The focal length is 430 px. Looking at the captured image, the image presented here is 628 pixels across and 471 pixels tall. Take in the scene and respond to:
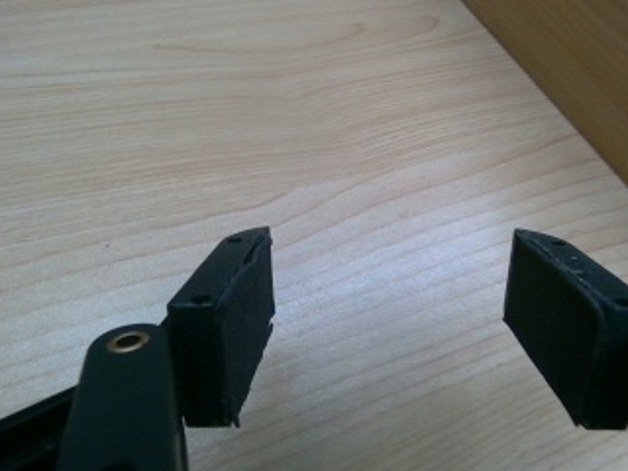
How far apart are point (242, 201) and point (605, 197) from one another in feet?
0.46

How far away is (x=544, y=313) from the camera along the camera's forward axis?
8.0cm

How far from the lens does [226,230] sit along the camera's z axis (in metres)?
0.14

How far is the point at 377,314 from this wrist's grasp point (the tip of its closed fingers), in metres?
0.02

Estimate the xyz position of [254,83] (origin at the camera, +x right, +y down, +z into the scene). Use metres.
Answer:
(-0.025, -0.065, 0.183)

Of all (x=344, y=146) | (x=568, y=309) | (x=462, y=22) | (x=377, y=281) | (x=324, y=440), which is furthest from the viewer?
(x=462, y=22)

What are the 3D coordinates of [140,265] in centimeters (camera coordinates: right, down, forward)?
(-5.2, 0.9, 13.4)

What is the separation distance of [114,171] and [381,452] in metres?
0.12

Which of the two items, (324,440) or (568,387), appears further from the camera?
(324,440)

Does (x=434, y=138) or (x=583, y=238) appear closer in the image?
(x=583, y=238)

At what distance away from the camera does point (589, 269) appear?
0.07 meters

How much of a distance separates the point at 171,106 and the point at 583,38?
6.62 inches

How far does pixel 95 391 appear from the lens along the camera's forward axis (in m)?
0.06

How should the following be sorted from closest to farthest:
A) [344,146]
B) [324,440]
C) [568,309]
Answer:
[568,309] < [324,440] < [344,146]

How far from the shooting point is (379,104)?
18.0 centimetres

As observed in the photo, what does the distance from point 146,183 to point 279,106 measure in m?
0.06

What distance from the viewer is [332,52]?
0.20m

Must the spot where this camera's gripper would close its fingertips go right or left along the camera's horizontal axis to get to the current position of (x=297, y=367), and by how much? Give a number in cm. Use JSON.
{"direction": "left", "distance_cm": 2.4}

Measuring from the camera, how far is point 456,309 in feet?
0.42

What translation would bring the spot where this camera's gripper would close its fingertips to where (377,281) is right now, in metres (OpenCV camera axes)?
(0.001, 0.007, 0.022)

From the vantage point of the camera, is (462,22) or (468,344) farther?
(462,22)

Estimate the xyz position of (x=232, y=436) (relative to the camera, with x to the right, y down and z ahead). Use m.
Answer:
(-0.020, 0.051, 0.109)

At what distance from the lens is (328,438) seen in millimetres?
109

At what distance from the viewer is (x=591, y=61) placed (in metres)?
0.16

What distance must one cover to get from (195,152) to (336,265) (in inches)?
2.72

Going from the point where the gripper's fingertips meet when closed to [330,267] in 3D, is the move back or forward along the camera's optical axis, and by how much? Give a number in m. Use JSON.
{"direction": "forward", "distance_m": 0.024}

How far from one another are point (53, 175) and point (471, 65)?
181mm
